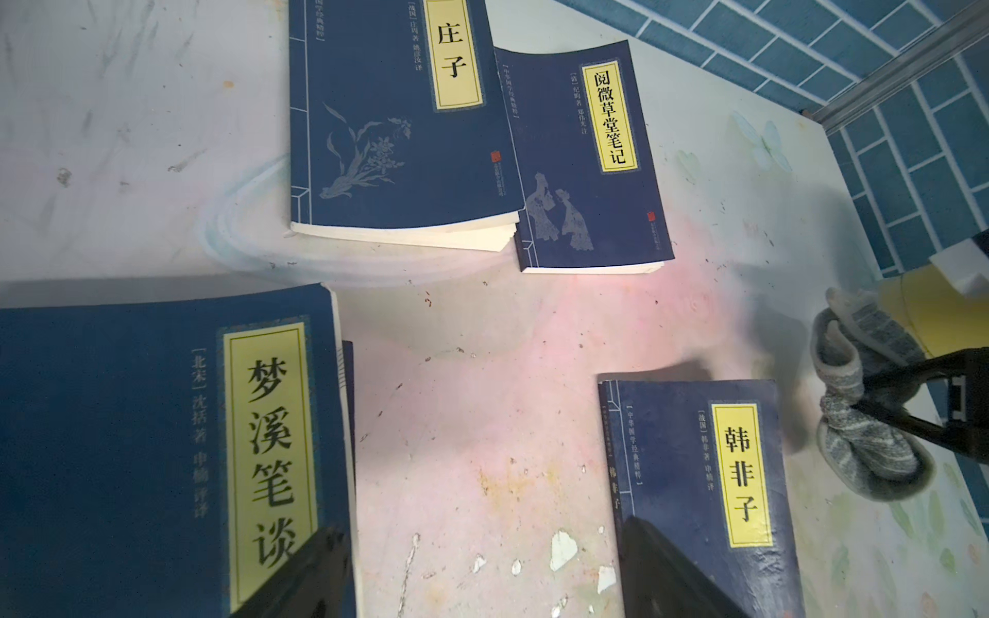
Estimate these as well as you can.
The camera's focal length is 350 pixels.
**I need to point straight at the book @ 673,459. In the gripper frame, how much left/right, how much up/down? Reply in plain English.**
To line the gripper up with the book @ 673,459 in its own frame, it should move 12.7 cm to the right and 9.0 cm down.

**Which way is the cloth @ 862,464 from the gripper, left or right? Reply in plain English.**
Right, judging by the image.

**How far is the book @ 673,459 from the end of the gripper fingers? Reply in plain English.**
The book @ 673,459 is 19.0 cm away.

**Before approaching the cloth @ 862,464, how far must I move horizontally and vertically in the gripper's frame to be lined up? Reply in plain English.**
The gripper should go 29.7 cm to the right and 12.2 cm down.

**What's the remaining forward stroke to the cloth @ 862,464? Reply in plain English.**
Around 13.4 cm to go.

